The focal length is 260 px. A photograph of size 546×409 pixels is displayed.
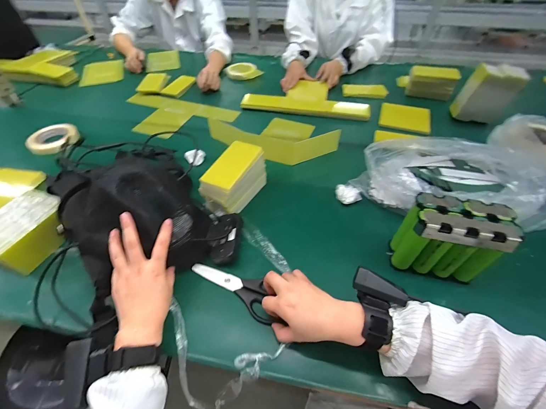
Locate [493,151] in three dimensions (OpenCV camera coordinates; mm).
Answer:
(496, -118, 580)

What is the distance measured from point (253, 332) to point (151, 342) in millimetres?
177

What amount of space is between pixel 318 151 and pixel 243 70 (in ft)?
1.824

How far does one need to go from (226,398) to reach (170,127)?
2.432 ft

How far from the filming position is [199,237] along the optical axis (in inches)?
18.82

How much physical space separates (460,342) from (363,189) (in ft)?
1.215

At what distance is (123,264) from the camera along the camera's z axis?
38.6cm

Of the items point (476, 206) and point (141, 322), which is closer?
point (141, 322)

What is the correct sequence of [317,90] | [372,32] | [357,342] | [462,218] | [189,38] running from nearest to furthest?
[357,342] → [462,218] → [317,90] → [372,32] → [189,38]

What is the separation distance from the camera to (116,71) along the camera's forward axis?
110.9 centimetres

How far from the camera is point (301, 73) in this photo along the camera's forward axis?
3.122 feet

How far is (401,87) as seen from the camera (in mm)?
977

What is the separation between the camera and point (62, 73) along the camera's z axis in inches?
39.82

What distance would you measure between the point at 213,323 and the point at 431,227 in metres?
0.384

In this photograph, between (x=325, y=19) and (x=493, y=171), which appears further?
(x=325, y=19)

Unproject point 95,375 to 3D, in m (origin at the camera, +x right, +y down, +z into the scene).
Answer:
(-0.205, 0.198, 0.296)

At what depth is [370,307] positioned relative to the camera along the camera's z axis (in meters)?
0.343

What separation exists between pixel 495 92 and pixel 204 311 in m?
0.991

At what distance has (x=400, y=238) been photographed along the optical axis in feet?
1.551

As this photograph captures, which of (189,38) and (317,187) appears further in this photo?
(189,38)

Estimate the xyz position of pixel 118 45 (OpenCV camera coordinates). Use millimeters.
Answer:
(-740, -761, 1233)

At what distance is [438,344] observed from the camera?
30.2 centimetres

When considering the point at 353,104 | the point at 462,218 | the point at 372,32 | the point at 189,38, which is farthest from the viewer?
the point at 189,38
